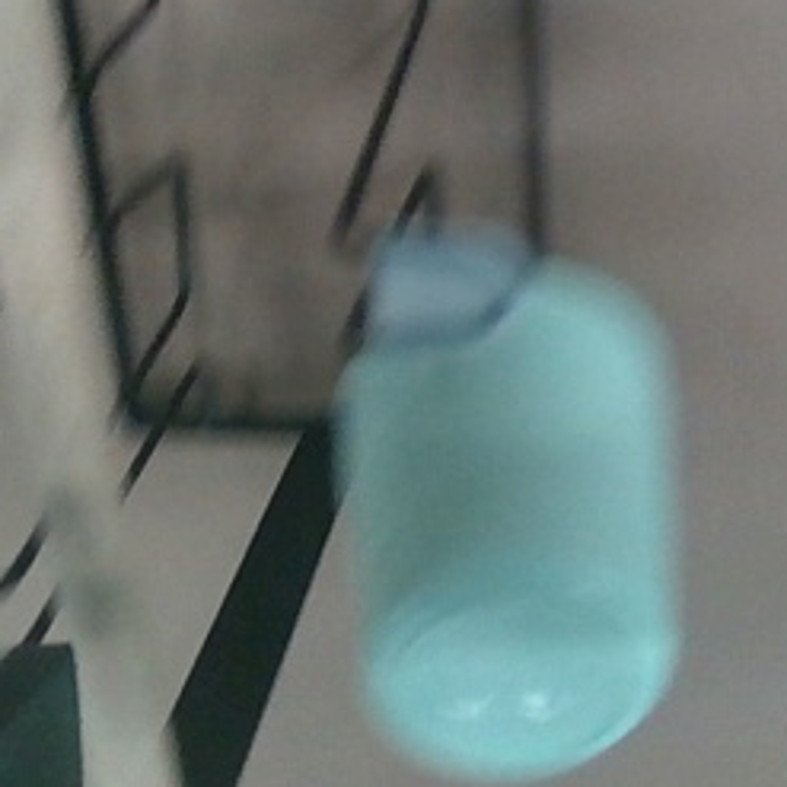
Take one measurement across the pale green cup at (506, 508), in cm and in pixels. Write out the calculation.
True span ≈ 9.6 cm
Edges: (502, 238), (512, 783)
Apparent span = √((512 - 502)² + (783 - 238)²) = 545 px
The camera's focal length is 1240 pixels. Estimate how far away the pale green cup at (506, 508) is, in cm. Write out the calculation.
Distance from the camera = focal length · true span / apparent span = 1240 · 9.6 / 545 = 21.8 cm
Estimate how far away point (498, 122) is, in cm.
34.5
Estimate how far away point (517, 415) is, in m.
0.22
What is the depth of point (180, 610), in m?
0.41
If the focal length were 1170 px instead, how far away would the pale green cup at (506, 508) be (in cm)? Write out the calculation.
Distance from the camera = focal length · true span / apparent span = 1170 · 9.6 / 545 = 20.6 cm
